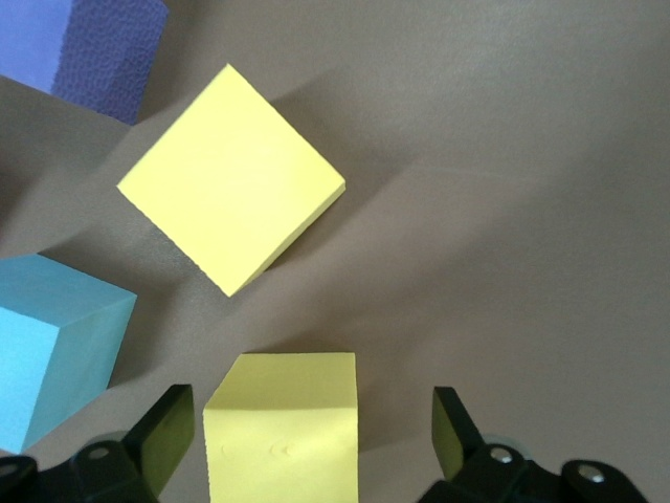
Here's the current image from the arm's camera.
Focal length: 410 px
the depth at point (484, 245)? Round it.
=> About 21 cm from the camera.
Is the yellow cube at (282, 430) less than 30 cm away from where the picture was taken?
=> Yes.
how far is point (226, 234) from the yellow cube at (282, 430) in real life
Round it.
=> It comes to 8 cm.
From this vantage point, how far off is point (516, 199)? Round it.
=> It's about 21 cm away.
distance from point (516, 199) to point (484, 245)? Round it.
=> roughly 3 cm
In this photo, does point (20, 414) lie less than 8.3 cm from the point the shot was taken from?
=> No.
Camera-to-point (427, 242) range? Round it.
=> About 21 cm.
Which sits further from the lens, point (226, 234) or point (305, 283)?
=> Point (305, 283), by depth.
